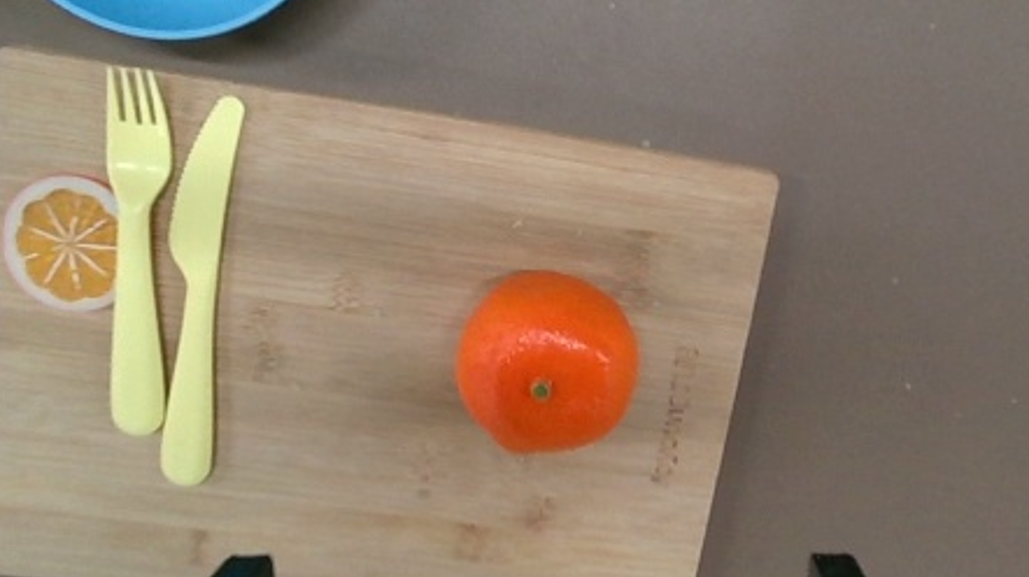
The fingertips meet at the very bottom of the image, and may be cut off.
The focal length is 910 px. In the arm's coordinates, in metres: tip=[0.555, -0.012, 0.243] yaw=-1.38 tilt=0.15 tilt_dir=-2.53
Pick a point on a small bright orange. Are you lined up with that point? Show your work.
Small bright orange: at (550, 352)
Spot straight below the gripper: (542, 263)
Gap right in the picture ≈ 0.003 m
Gap up in the picture ≈ -0.024 m
Picture right, in the arm's axes = (cos(yaw), sin(yaw)) = (cos(-1.38), sin(-1.38)) = (0.190, -0.982)
Picture up, in the arm's axes = (-sin(yaw), cos(yaw)) = (0.982, 0.190)
Move = gap right · picture right + gap up · picture up = 0.003 · (0.190, -0.982) + (-0.024) · (0.982, 0.190) = (-0.023, -0.008) m
New position = tip + move = (0.555, -0.012) + (-0.023, -0.008) = (0.532, -0.020) m
Length of the move = √((-0.023)² + (-0.008)²) = 0.024 m
Lined up (within 0.02 m)? 0.024 ≥ 0.02, so no
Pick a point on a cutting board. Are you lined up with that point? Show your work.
Cutting board: at (378, 217)
Spot straight below the gripper: (542, 263)
Gap right in the picture ≈ -0.069 m
Gap up in the picture ≈ 0.019 m
Picture right, in the arm's axes = (cos(yaw), sin(yaw)) = (cos(-1.38), sin(-1.38)) = (0.190, -0.982)
Picture up, in the arm's axes = (-sin(yaw), cos(yaw)) = (0.982, 0.190)
Move = gap right · picture right + gap up · picture up = -0.069 · (0.190, -0.982) + 0.019 · (0.982, 0.190) = (0.006, 0.071) m
New position = tip + move = (0.555, -0.012) + (0.006, 0.071) = (0.561, 0.059) m
Length of the move = √(0.006² + 0.071²) = 0.071 m
Lined up (within 0.02 m)? 0.071 ≥ 0.02, so no
